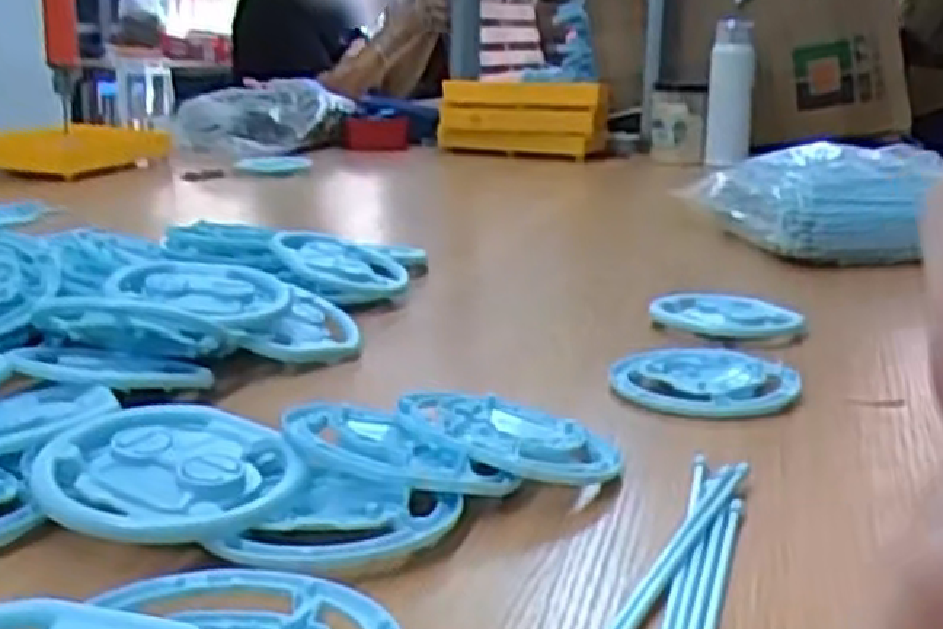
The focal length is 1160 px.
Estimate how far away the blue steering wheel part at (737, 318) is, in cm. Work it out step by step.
Edges: (648, 309), (806, 323)
Real span ≈ 10.8 cm
Span in the image = √((806 − 648)² + (323 − 309)²) = 159 px
Distance from the camera = focal length × real span / span in the image = 1160 × 10.8 / 159 = 78.8 cm
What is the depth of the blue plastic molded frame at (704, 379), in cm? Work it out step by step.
Edges: (608, 377), (802, 388)
Real span ≈ 11.0 cm
Span in the image = √((802 − 608)² + (388 − 377)²) = 194 px
Distance from the camera = focal length × real span / span in the image = 1160 × 11.0 / 194 = 65.8 cm
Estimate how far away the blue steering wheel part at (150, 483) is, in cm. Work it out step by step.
Edges: (27, 473), (306, 473)
Real span ≈ 11.2 cm
Span in the image = 306 − 27 = 279 px
Distance from the camera = focal length × real span / span in the image = 1160 × 11.2 / 279 = 46.6 cm
